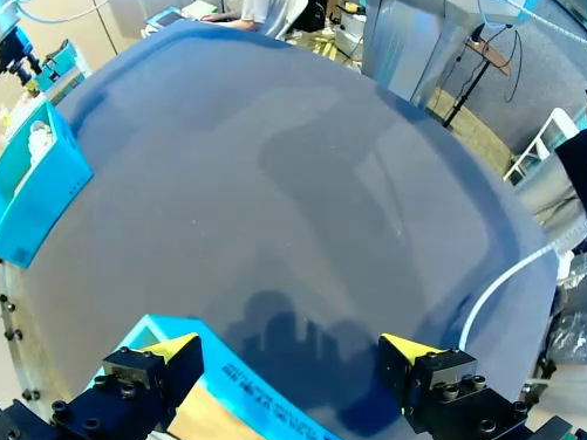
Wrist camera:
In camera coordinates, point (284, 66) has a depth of 55.7 cm.
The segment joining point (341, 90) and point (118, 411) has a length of 61.8 cm.
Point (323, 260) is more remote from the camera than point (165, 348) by 27.3 cm.
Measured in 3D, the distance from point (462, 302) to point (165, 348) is 43.0 cm.
